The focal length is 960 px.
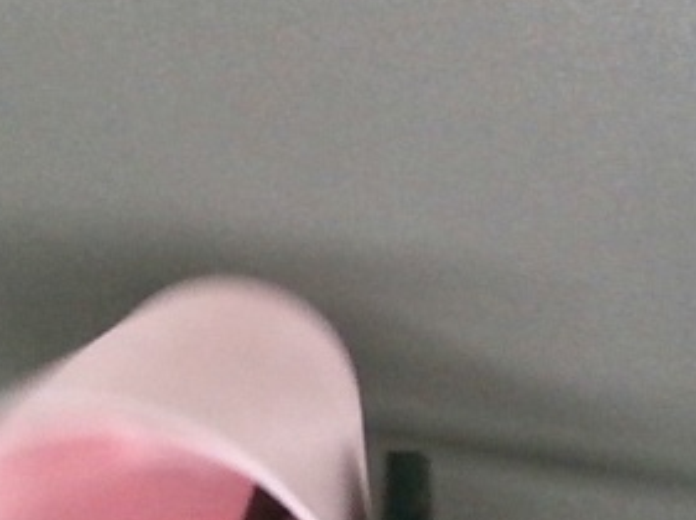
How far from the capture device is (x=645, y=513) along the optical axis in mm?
235

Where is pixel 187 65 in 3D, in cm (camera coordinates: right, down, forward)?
(-3.8, -4.6, 22.6)

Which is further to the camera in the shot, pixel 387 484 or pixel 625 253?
pixel 625 253

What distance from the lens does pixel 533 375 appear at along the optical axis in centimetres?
23.1

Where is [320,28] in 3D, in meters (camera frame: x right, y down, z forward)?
(-0.006, -0.054, 0.222)

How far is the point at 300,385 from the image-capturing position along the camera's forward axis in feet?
0.675

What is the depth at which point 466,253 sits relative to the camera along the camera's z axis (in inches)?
8.97

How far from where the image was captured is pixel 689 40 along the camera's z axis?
216 mm

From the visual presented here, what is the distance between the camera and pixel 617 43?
8.55 inches

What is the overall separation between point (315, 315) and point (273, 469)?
71mm

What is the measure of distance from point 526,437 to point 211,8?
12.7cm

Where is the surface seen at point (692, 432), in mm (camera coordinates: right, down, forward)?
(83, 41, 231)

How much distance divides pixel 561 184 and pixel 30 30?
0.131 meters

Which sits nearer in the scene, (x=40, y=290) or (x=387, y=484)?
(x=387, y=484)

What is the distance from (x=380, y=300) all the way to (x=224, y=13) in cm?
7.7

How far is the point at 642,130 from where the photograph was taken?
0.220 meters

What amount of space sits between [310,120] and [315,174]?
13mm

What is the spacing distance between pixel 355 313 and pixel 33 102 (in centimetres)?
9.2

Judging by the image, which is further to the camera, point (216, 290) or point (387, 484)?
point (216, 290)

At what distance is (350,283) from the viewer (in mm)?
231

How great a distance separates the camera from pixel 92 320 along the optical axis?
238 mm
